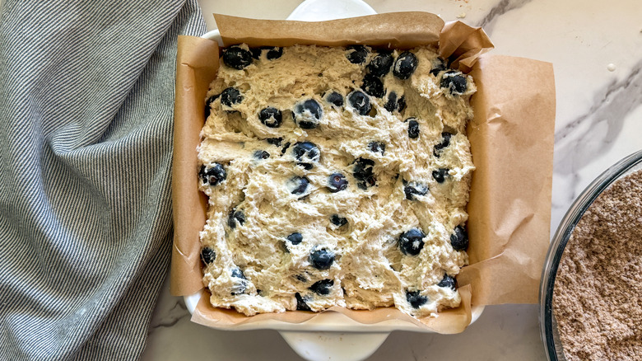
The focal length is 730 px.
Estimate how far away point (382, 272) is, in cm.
55.5
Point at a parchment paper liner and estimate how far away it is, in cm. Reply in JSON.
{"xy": [490, 134], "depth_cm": 53.8}
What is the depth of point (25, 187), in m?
0.597
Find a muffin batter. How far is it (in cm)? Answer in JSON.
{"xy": [334, 180], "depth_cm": 55.6}
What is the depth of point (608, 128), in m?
0.630
